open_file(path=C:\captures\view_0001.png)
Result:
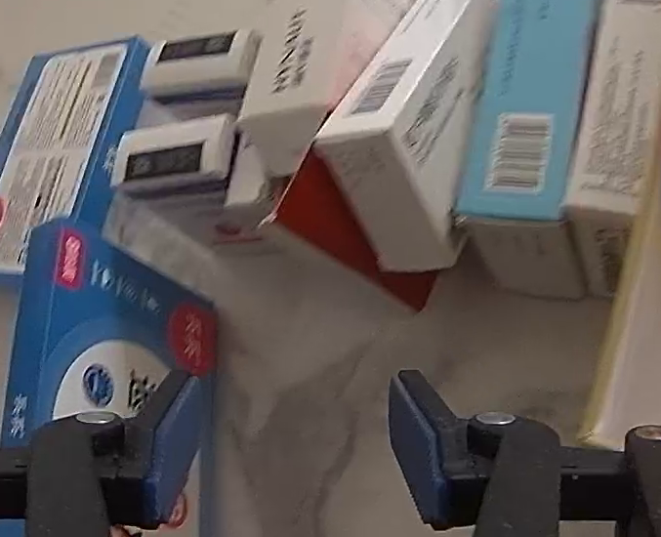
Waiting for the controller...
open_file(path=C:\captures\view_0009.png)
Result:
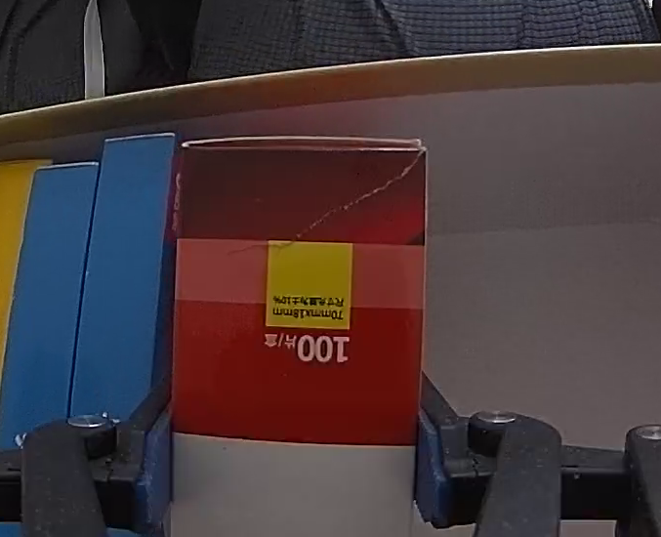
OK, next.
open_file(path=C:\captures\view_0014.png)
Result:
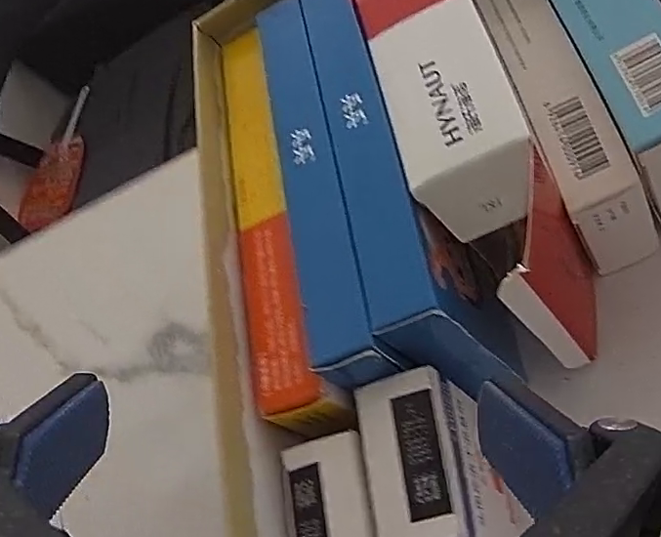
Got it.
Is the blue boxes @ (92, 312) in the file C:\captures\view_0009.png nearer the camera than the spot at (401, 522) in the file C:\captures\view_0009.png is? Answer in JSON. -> {"answer": false}
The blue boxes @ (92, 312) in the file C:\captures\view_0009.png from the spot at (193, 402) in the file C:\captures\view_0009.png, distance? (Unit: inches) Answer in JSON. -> {"answer_in": 3.0}
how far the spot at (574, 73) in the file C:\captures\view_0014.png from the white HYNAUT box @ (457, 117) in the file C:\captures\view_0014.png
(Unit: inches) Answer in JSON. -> {"answer_in": 2.6}
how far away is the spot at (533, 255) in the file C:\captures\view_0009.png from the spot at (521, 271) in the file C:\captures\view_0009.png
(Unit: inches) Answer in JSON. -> {"answer_in": 0.3}
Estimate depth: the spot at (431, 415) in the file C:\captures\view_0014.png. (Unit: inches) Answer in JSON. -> {"answer_in": 8.7}
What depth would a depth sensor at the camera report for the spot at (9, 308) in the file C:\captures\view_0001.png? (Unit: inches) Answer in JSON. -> {"answer_in": 17.0}
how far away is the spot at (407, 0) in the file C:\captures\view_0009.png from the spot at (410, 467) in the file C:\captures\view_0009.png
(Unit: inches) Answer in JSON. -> {"answer_in": 25.3}
